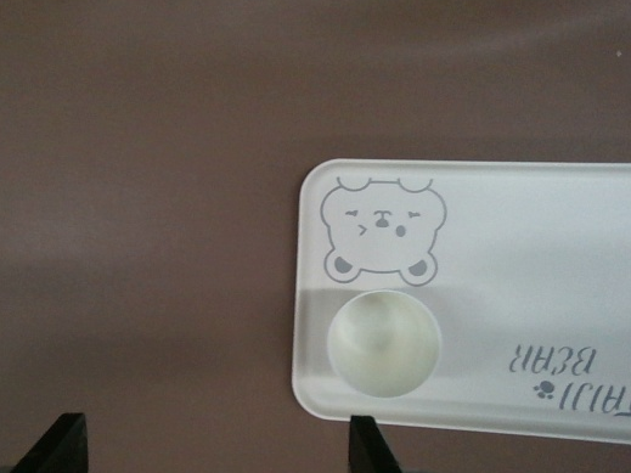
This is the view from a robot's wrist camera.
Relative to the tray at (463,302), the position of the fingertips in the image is lower.
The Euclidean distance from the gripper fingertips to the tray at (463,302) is 29.9 cm.
